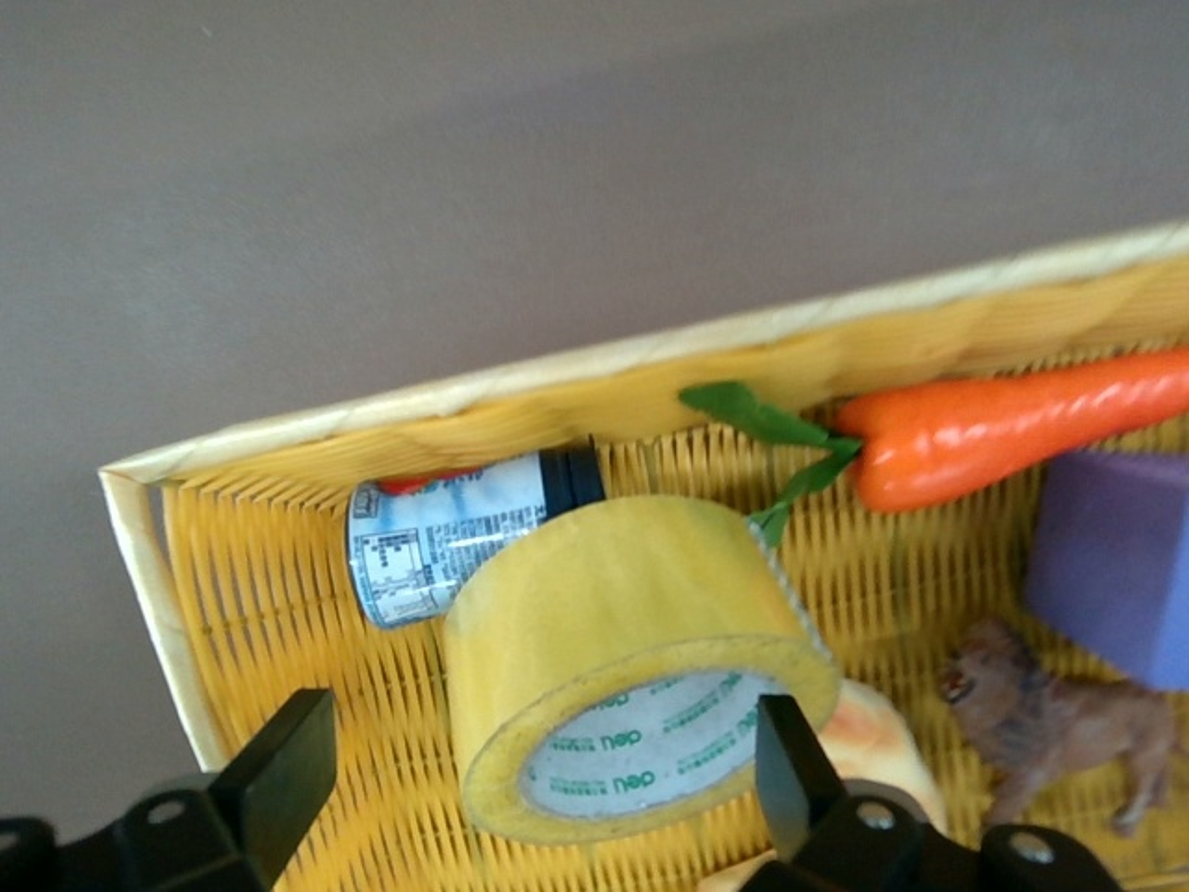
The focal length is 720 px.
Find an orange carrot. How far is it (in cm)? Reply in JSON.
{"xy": [942, 437], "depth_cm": 22.2}
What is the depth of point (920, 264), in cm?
24.7
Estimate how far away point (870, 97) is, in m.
0.237
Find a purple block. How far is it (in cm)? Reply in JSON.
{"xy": [1108, 567], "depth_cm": 23.0}
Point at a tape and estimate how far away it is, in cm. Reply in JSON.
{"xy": [617, 642], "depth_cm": 17.2}
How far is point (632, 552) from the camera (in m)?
0.189
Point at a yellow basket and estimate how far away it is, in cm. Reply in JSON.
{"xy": [246, 595], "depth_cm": 21.4}
